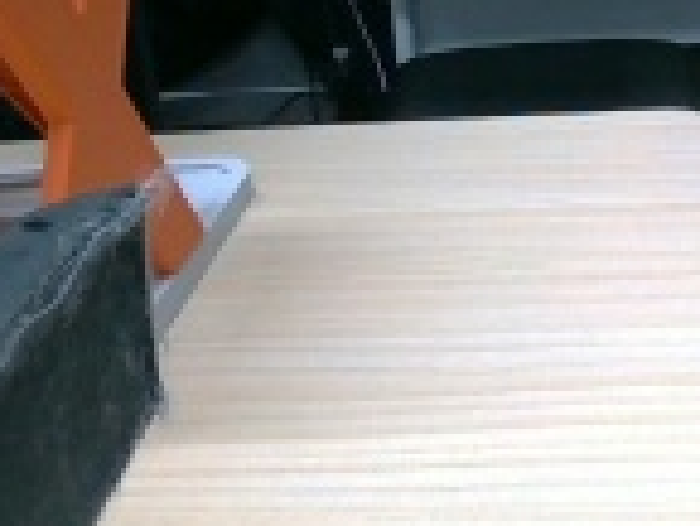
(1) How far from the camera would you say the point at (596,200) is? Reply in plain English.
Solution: The camera sees the point at (596,200) at a depth of 0.423m.
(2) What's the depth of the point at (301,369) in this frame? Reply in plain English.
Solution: From the viewpoint of this photo, the point at (301,369) is 0.332m away.
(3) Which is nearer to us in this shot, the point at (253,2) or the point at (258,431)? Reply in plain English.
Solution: Comparing how far the point at (253,2) and the point at (258,431) are from the camera, the nearer is the point at (258,431).
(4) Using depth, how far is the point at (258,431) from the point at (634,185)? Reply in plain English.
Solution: The estimated distance from the point at (634,185) to the point at (258,431) is 0.209m.
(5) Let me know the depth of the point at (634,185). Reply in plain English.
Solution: In camera coordinates, the point at (634,185) has a depth of 0.432m.
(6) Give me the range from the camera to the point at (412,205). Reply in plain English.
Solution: The point at (412,205) sits 0.442m from the camera.
